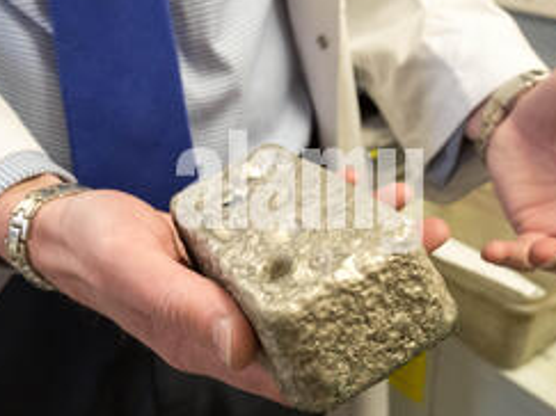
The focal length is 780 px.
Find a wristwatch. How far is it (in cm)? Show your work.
Location: (26, 229)
Edges: (17, 270), (49, 186)
Apparent size = sqrt((49 - 17)^2 + (270 - 186)^2) = 90 px
Real size ≈ 4.4 cm
Distance from the camera = focal length * real size / apparent size = 780 * 4.4 / 90 = 38.1 cm
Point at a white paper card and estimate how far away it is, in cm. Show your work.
Location: (486, 268)
Edges: (438, 248), (543, 296)
Apparent size = sqrt((543 - 438)^2 + (296 - 248)^2) = 115 px
Real size ≈ 7.2 cm
Distance from the camera = focal length * real size / apparent size = 780 * 7.2 / 115 = 48.8 cm
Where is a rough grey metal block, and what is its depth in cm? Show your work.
Location: (316, 273)
Edges: (209, 177), (410, 357)
Apparent size = sqrt((410 - 209)^2 + (357 - 177)^2) = 270 px
Real size ≈ 12.4 cm
Distance from the camera = focal length * real size / apparent size = 780 * 12.4 / 270 = 35.8 cm
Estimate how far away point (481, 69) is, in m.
0.491
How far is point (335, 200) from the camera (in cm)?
38.4
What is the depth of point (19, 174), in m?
0.393
